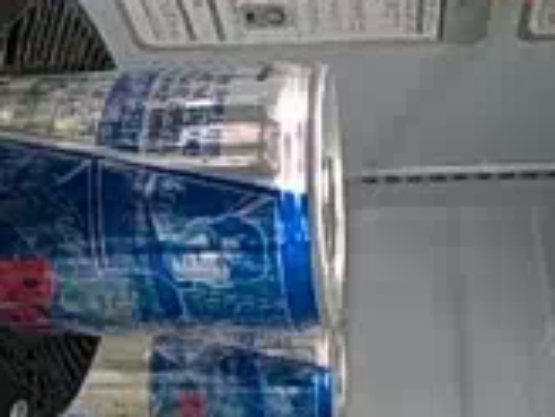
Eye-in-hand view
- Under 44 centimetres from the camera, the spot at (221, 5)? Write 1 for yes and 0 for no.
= 1
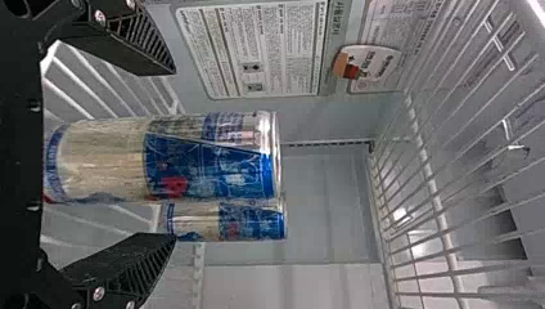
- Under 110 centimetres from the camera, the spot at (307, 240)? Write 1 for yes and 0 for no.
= 1
